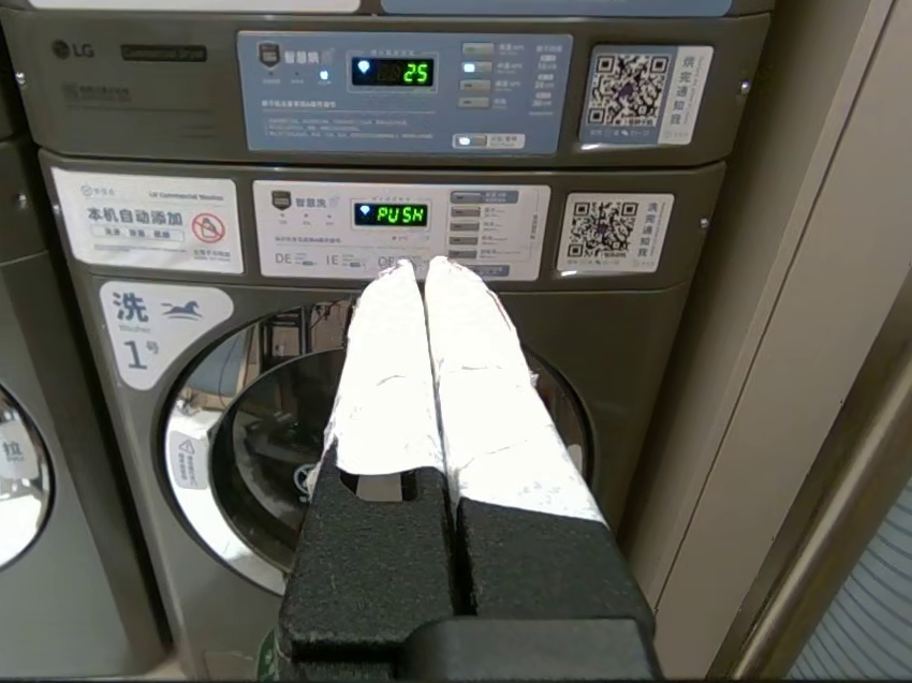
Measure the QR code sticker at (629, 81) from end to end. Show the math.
Actual size: about 6.3 cm
Edge pixels: (627, 126), (631, 52)
Apparent size = sqrt((631 - 627)^2 + (126 - 52)^2) = 74 px
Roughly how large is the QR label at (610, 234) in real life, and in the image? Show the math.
Actual size: about 10.4 cm
Edge pixels: (563, 234), (666, 236)
Apparent size = sqrt((666 - 563)^2 + (236 - 234)^2) = 103 px
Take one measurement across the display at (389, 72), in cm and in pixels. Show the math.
Actual size: about 7.0 cm
Edge pixels: (352, 72), (435, 72)
Apparent size = 435 - 352 = 83 px
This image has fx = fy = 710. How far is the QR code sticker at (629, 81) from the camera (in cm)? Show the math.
Depth = focal length * actual size / apparent size = 710 * 6.3 / 74 = 60.4 cm
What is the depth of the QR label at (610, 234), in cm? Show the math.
Depth = focal length * actual size / apparent size = 710 * 10.4 / 103 = 71.7 cm
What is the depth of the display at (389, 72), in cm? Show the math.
Depth = focal length * actual size / apparent size = 710 * 7.0 / 83 = 59.9 cm
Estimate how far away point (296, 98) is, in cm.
62.0
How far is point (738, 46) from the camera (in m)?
0.596
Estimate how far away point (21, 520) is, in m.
0.999
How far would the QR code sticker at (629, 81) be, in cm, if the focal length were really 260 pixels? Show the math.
Depth = focal length * actual size / apparent size = 260 * 6.3 / 74 = 22.1 cm
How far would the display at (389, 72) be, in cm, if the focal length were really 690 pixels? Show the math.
Depth = focal length * actual size / apparent size = 690 * 7.0 / 83 = 58.2 cm
